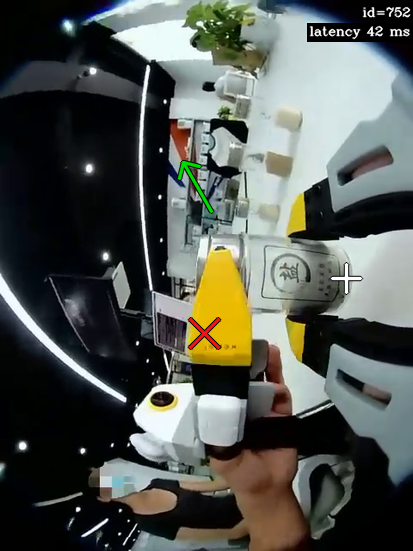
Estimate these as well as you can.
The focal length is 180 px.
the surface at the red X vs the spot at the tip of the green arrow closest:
the surface at the red X
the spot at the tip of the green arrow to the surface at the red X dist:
216.1 inches
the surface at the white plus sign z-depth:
3.4 inches
